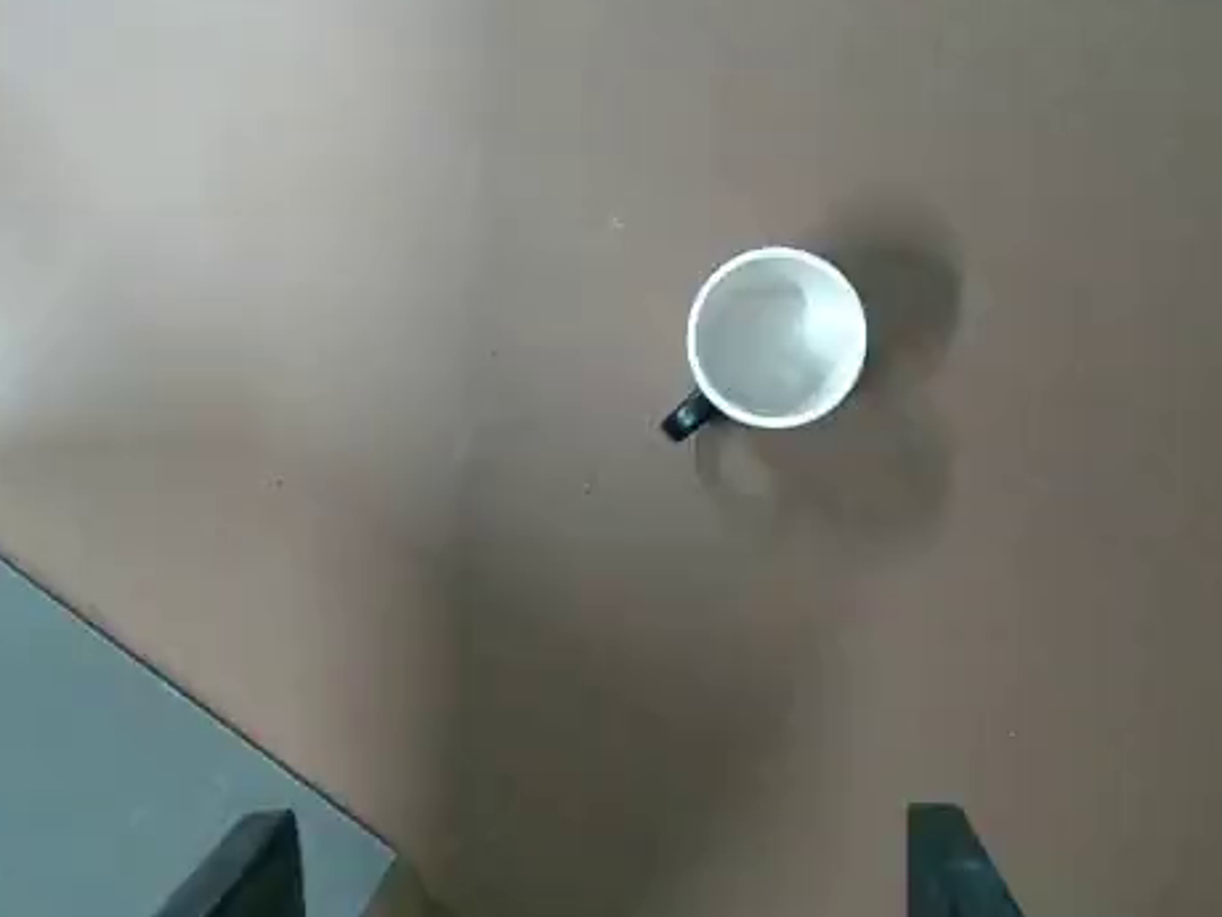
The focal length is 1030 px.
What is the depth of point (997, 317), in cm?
62.5
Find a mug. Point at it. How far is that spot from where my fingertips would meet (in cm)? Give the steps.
Where the fingertips would meet: pixel (613, 817), depth ≈ 15.6 cm
Mug: pixel (777, 333), depth ≈ 61.9 cm
Ahead = object depth - fingertip depth = 61.9 - 15.6 = 46.3 cm
Right of the fingertips ≈ 7.3 cm
Down from the fingertips ≈ -12.8 cm
Distance = sqrt(ahead^2 + right^2 + down^2) = sqrt(46.3^2 + 7.3^2 + (-12.8)^2) = 48.6 cm
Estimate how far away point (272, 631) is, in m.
0.633
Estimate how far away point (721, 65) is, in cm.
62.0
